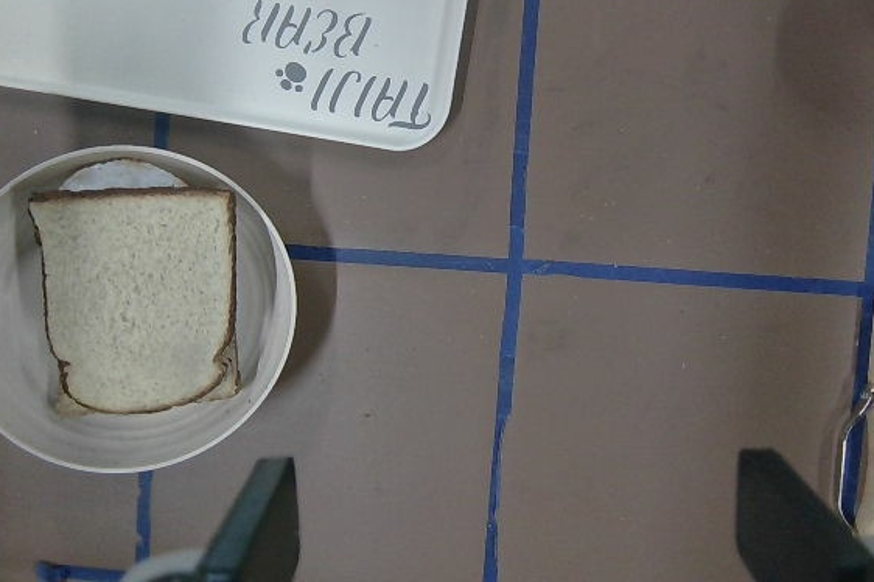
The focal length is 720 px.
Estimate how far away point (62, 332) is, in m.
0.449
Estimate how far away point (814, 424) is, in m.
0.486
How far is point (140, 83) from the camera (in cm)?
48.6
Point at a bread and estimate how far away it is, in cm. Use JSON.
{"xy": [136, 259], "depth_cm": 44.4}
